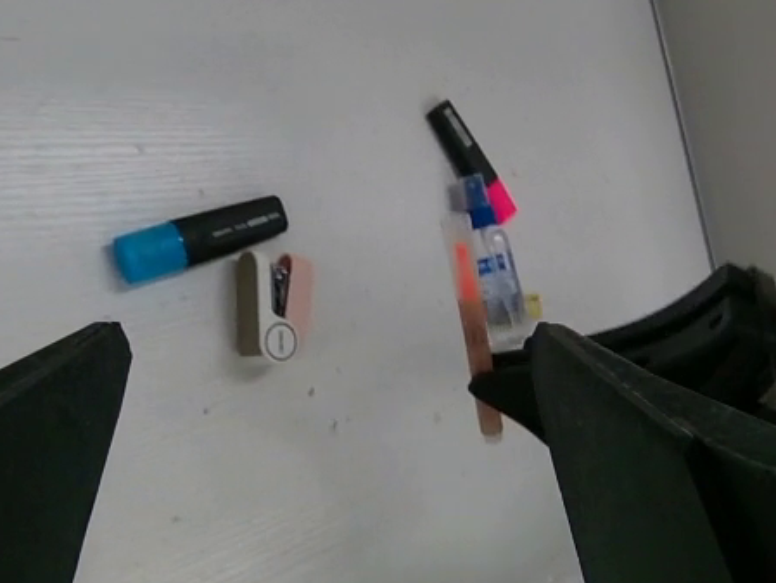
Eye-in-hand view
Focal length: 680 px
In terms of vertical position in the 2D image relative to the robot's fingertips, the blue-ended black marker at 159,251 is further up.
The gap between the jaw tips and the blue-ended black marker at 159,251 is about 22 centimetres.
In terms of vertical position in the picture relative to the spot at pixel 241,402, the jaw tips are further up.
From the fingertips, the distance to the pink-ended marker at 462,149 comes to 39 centimetres.
